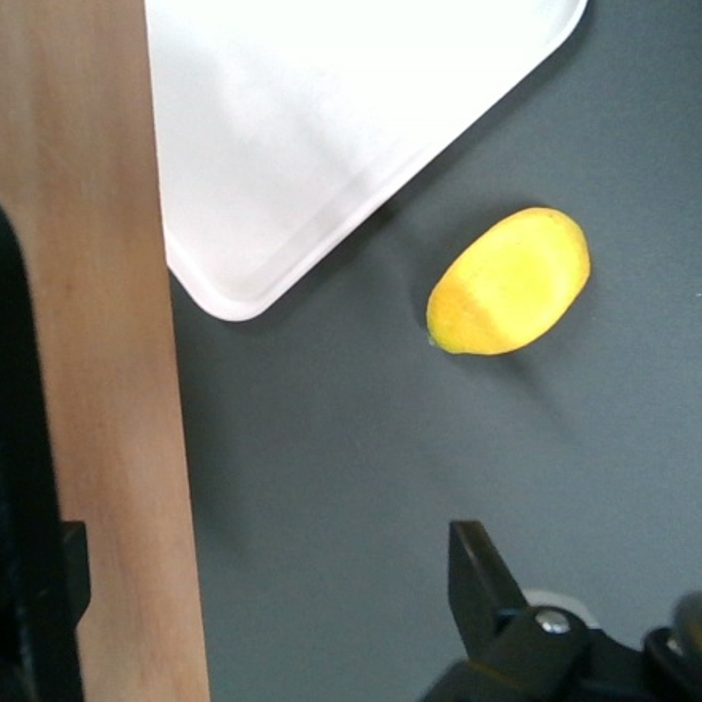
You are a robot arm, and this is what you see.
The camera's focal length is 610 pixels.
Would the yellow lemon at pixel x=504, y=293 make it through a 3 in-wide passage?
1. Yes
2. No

1.

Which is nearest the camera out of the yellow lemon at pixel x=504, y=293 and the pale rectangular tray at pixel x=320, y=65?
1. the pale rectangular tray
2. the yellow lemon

2.

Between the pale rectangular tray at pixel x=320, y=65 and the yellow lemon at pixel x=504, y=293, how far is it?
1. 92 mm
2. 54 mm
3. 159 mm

3.

